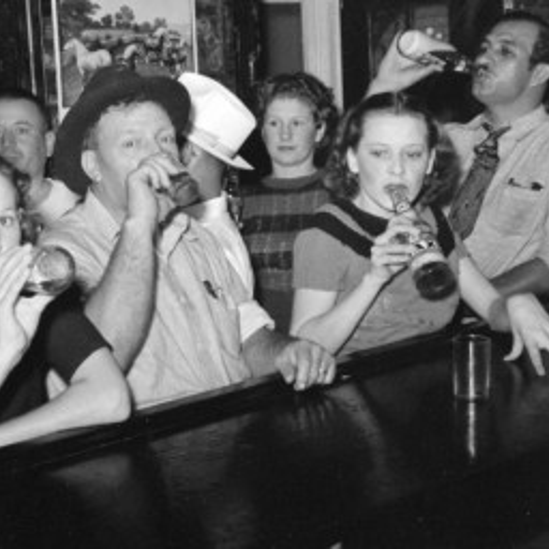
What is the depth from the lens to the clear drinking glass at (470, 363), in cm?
227.3
